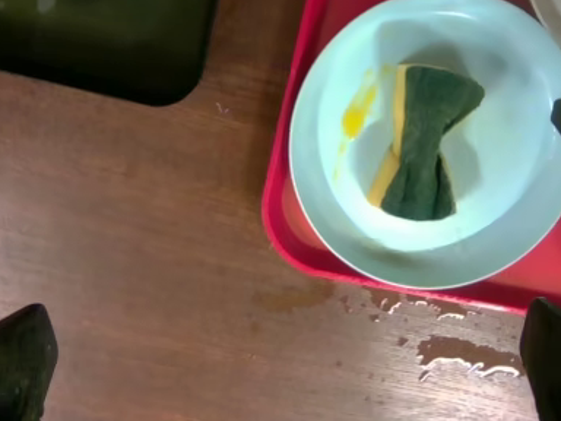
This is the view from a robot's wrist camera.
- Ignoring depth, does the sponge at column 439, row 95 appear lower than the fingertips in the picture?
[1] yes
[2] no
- 2
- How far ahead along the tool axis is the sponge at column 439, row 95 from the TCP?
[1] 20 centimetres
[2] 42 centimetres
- 1
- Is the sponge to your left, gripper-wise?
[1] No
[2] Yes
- 1
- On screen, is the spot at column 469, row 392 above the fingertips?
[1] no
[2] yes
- 1
